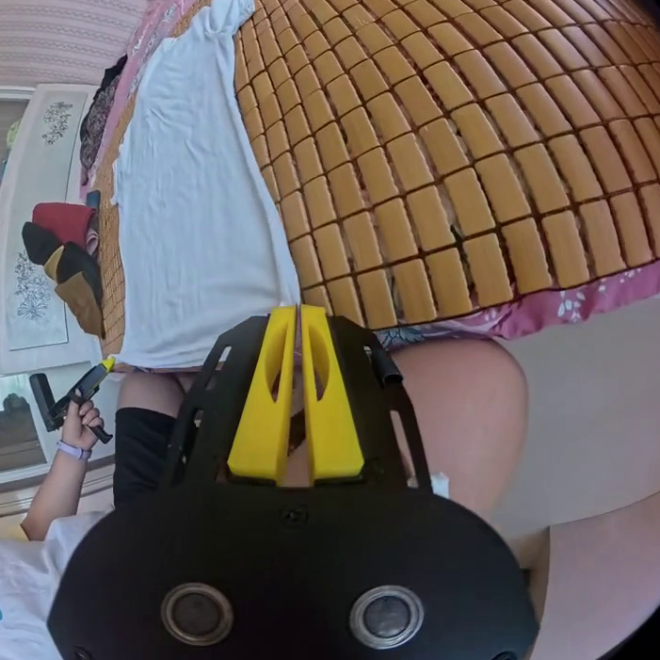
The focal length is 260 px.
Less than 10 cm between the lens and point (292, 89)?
No
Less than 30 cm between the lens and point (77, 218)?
No
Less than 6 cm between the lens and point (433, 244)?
No
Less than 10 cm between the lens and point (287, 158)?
No
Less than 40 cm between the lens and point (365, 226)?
Yes
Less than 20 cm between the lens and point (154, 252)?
No
